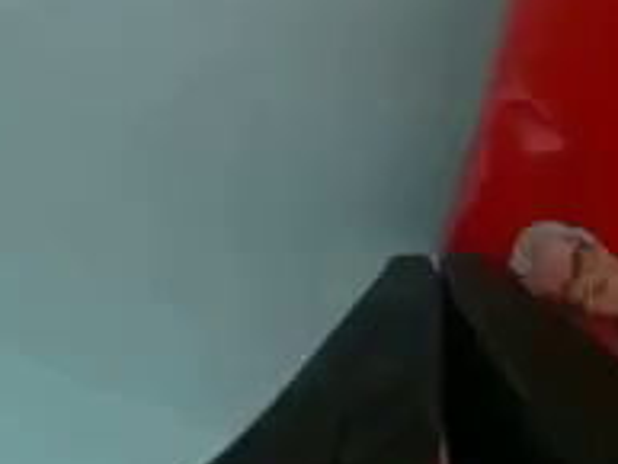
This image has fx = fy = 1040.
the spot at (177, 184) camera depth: 11.8 cm
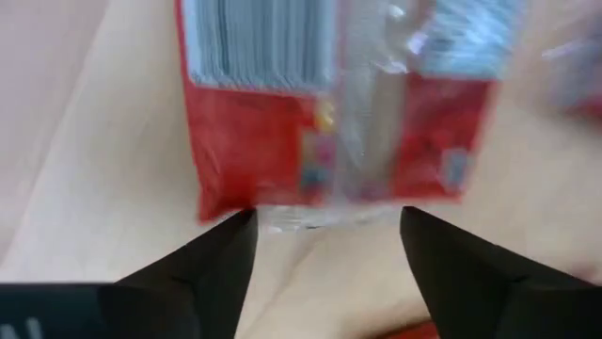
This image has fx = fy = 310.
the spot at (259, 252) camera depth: 11.6 cm
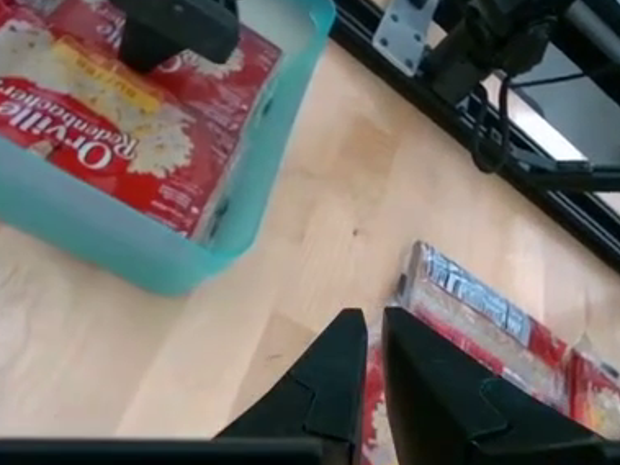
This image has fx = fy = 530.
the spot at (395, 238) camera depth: 40.5 cm
